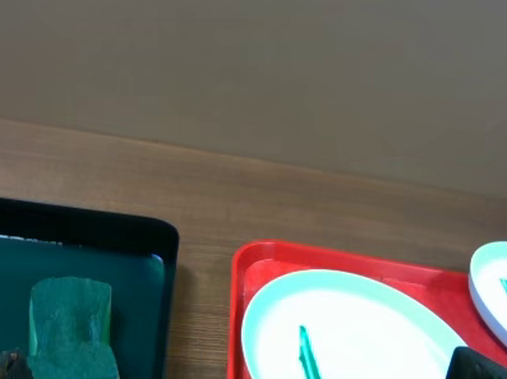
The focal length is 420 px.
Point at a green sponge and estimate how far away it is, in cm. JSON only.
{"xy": [70, 361], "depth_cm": 23.5}
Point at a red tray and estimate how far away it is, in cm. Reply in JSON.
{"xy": [267, 259], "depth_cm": 40.3}
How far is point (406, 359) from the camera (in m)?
0.326
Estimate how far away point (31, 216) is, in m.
0.341
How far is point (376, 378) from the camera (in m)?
0.304
